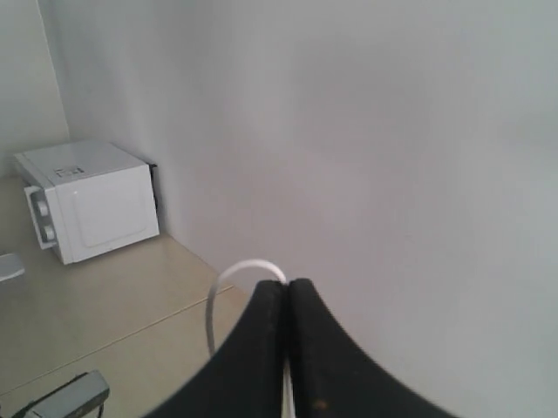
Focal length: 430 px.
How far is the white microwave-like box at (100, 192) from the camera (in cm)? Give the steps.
Real size ~ 35.1 cm
Edges: (31, 212), (150, 178)
Size in pixels = sqrt((150 - 31)**2 + (212 - 178)**2) = 124 px
Depth = focal length * real size / size in pixels = 430 * 35.1 / 124 = 121.7 cm
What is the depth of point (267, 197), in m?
0.878
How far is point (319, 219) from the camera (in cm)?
76.4
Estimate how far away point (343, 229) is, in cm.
72.3
